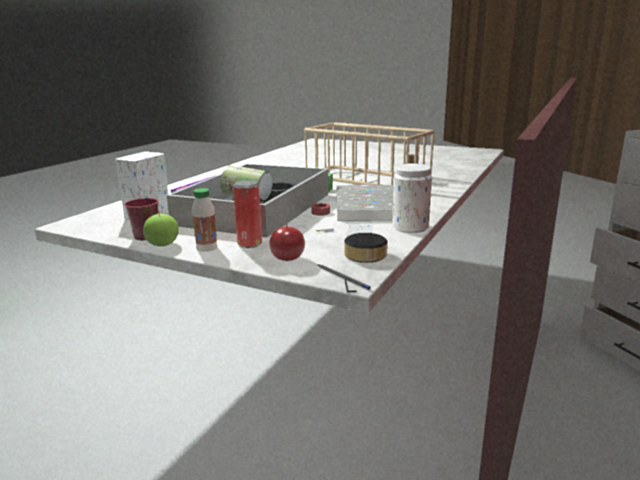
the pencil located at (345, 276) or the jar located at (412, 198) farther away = jar
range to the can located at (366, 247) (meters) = 0.97
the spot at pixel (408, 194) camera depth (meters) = 1.11
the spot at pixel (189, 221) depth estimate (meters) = 1.19
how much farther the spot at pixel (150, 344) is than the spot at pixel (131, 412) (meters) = 0.39
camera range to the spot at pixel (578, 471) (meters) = 1.44
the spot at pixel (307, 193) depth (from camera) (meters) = 1.31
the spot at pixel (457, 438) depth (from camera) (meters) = 1.56
